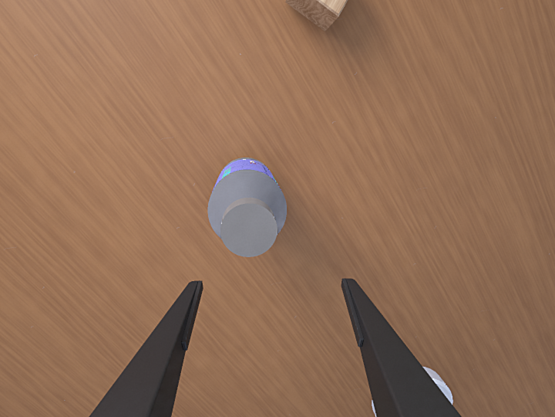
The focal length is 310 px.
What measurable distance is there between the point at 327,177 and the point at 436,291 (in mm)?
179

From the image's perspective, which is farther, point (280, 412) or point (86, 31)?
point (280, 412)

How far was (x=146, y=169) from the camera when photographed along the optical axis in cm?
26.6

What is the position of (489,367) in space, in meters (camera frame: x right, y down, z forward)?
(0.256, 0.192, 0.371)

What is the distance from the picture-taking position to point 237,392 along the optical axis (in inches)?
13.36

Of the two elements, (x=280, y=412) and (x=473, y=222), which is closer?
(x=473, y=222)

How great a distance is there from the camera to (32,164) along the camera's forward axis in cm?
25.5

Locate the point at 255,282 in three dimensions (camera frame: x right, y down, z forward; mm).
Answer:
(-22, 73, 306)

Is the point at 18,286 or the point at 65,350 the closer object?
the point at 18,286

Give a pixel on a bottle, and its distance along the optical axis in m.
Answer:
(248, 210), 0.159 m

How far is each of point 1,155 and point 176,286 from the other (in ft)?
0.588

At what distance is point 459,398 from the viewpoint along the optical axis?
37.9 cm

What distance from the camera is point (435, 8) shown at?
0.844 ft

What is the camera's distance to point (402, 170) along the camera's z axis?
0.958ft

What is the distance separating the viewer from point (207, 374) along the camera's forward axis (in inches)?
12.95

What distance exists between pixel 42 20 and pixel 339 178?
26.5 cm

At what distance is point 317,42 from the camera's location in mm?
254

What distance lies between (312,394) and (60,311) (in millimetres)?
278
